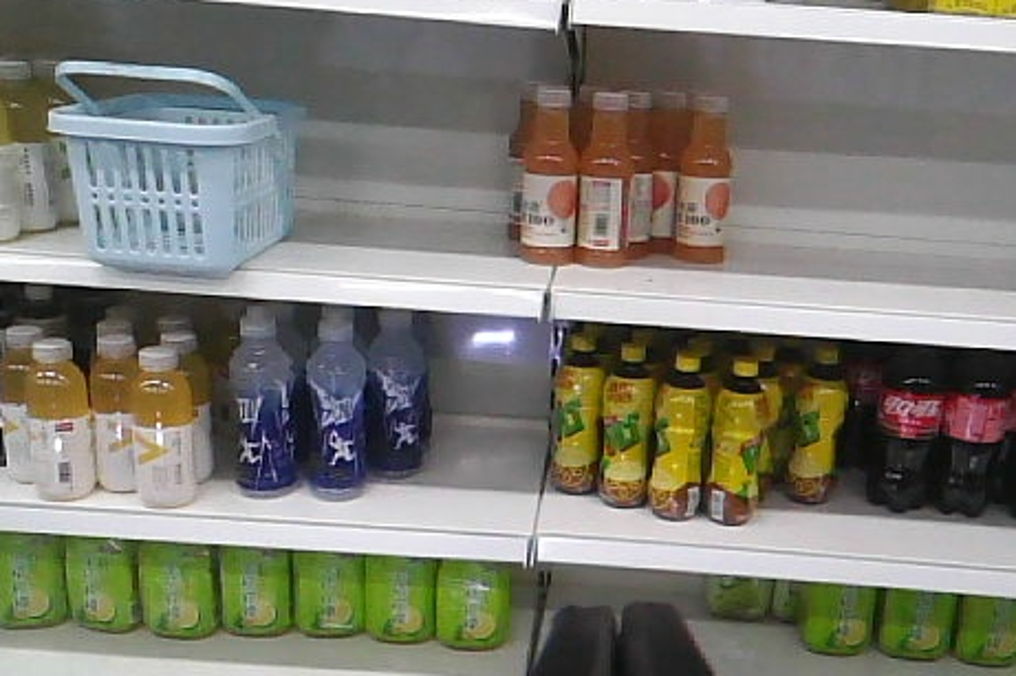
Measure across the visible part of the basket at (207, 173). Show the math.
Actual span ≈ 25.0 cm
Edges: (66, 164), (294, 179)
Span in pixels = √((294 - 66)² + (179 - 164)²) = 228 px
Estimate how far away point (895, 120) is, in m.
1.433
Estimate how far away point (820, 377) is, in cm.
121.4
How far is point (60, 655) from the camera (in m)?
1.415
